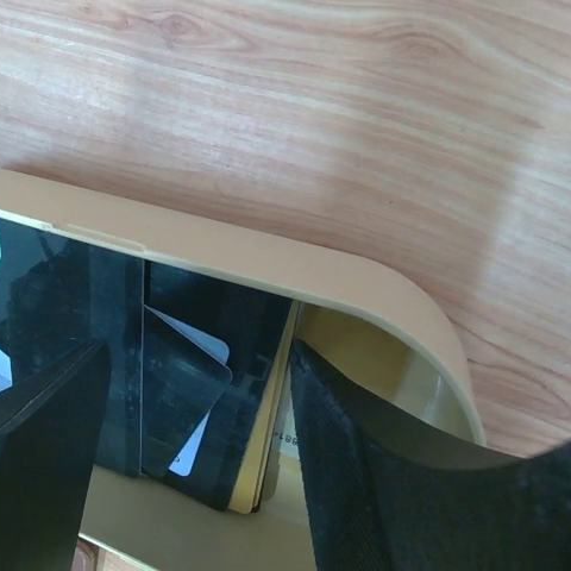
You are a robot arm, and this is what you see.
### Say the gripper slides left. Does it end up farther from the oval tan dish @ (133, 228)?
No.

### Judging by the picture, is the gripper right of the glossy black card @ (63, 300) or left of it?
Right.

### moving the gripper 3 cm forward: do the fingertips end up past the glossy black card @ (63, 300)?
Yes.

